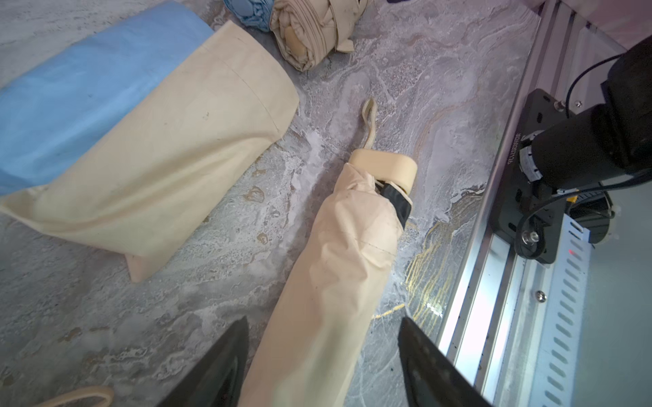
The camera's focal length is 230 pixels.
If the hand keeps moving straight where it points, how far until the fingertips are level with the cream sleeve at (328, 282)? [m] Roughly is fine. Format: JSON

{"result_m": 0.04}

